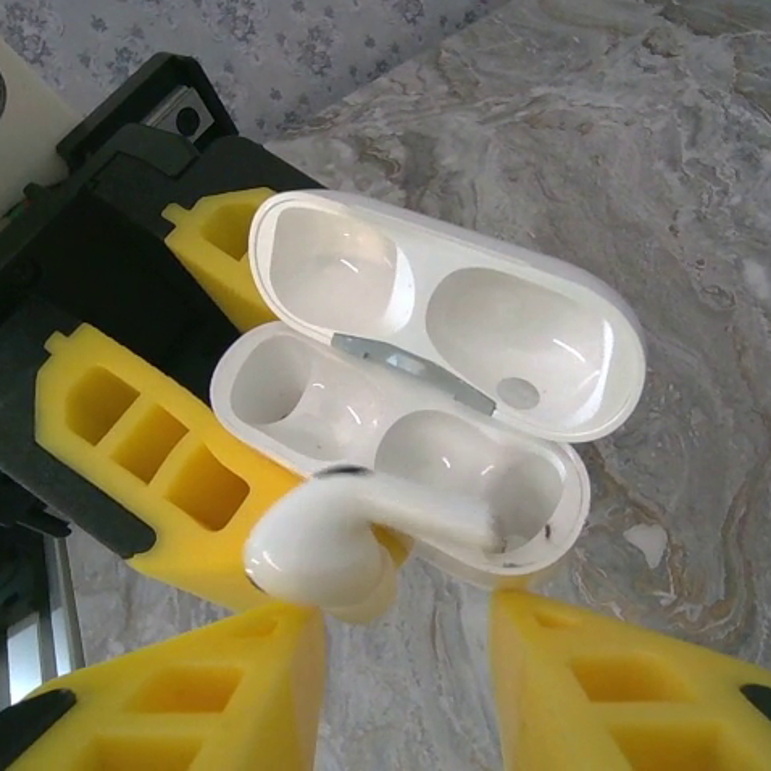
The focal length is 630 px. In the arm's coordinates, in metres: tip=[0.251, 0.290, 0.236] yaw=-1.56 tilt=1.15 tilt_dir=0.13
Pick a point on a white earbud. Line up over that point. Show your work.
White earbud: at (313, 552)
Going straight down, the gripper lands at: (408, 622)
Error right in the image: about -0.007 m
Error up in the image: about 0.002 m
Image right, in the arm's axes = (cos(yaw), sin(yaw)) = (cos(-1.56), sin(-1.56)) = (0.011, -1.000)
Image up, in the arm's axes = (-sin(yaw), cos(yaw)) = (1.000, 0.011)
Move = error right * image right + error up * image up = -0.007 * (0.011, -1.000) + 0.002 * (1.000, 0.011) = (0.002, 0.007) m
Target = tip + move = (0.251, 0.290) + (0.002, 0.007) = (0.253, 0.297) m
Distance to move = sqrt(0.002^2 + 0.007^2) = 0.007 m
Already lined up (within 0.02 m)? 0.007 < 0.02, so yes
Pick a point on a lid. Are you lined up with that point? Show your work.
Lid: at (515, 320)
Going straight down, the gripper lands at: (408, 622)
Error right in the image: about 0.023 m
Error up in the image: about 0.027 m
Image right, in the arm's axes = (cos(yaw), sin(yaw)) = (cos(-1.56), sin(-1.56)) = (0.011, -1.000)
Image up, in the arm's axes = (-sin(yaw), cos(yaw)) = (1.000, 0.011)
Move = error right * image right + error up * image up = 0.023 * (0.011, -1.000) + 0.027 * (1.000, 0.011) = (0.027, -0.023) m
Target = tip + move = (0.251, 0.290) + (0.027, -0.023) = (0.278, 0.267) m
Distance to move = sqrt(0.027^2 + (-0.023)^2) = 0.035 m
Lined up (within 0.02 m)? 0.035 >= 0.02, so no
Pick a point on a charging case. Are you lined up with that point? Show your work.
Charging case: at (439, 355)
Going straight down, the gripper lands at: (408, 622)
Error right in the image: about 0.012 m
Error up in the image: about 0.025 m
Image right, in the arm's axes = (cos(yaw), sin(yaw)) = (cos(-1.56), sin(-1.56)) = (0.011, -1.000)
Image up, in the arm's axes = (-sin(yaw), cos(yaw)) = (1.000, 0.011)
Move = error right * image right + error up * image up = 0.012 * (0.011, -1.000) + 0.025 * (1.000, 0.011) = (0.025, -0.012) m
Target = tip + move = (0.251, 0.290) + (0.025, -0.012) = (0.276, 0.278) m
Distance to move = sqrt(0.025^2 + (-0.012)^2) = 0.028 m
Lined up (within 0.02 m)? 0.028 >= 0.02, so no
